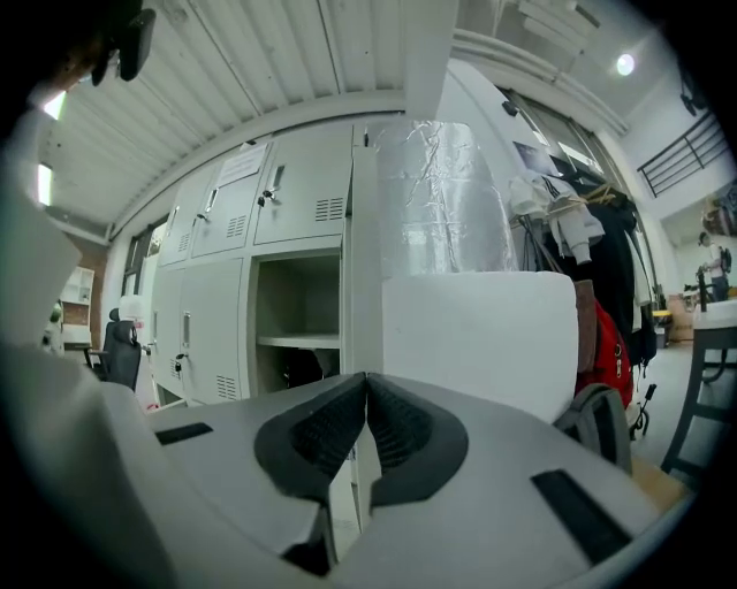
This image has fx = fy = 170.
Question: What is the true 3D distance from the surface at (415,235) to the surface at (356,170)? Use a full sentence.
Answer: The distance separating the surface at (415,235) and the surface at (356,170) is roughly 30.7 centimetres.

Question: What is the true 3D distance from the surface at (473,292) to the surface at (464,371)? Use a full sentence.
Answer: The distance separating the surface at (473,292) and the surface at (464,371) is roughly 14.5 centimetres.

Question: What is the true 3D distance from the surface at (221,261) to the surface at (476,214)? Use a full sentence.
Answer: The distance separating the surface at (221,261) and the surface at (476,214) is roughly 74.8 centimetres.

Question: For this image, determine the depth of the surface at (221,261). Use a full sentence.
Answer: The camera is separated from the surface at (221,261) by 40.6 centimetres.

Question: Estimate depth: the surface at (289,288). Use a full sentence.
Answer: The range from the camera to the surface at (289,288) is 55.4 centimetres.

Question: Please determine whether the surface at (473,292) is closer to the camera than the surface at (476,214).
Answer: yes

